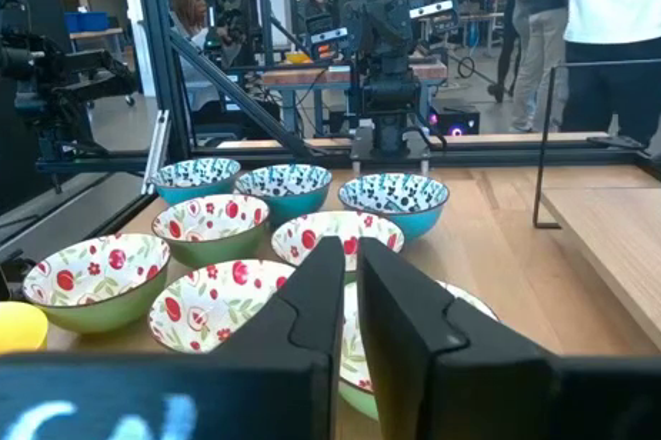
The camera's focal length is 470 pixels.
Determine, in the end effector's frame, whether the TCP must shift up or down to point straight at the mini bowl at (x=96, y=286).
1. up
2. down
2
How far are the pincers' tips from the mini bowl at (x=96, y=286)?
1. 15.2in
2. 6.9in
1
